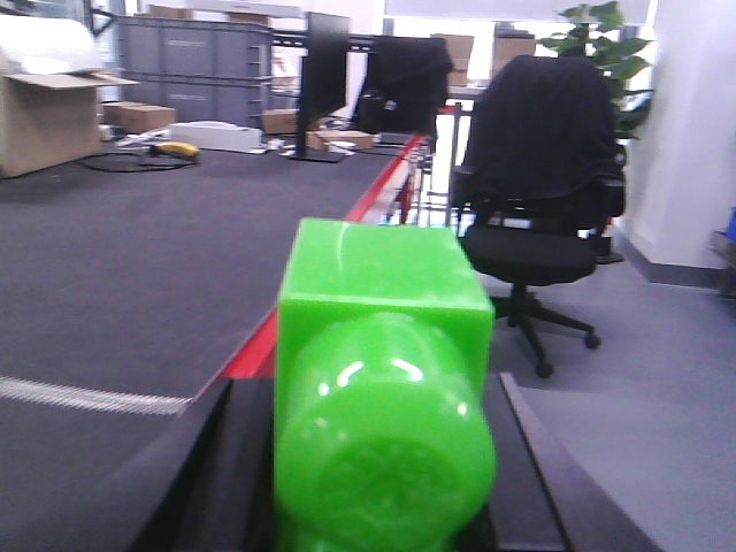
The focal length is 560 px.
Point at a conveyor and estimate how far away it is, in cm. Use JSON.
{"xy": [115, 252], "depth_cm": 100.5}
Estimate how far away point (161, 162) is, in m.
1.737
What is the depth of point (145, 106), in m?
2.374
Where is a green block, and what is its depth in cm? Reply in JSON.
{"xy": [385, 381], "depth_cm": 7.7}
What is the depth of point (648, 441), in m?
1.843
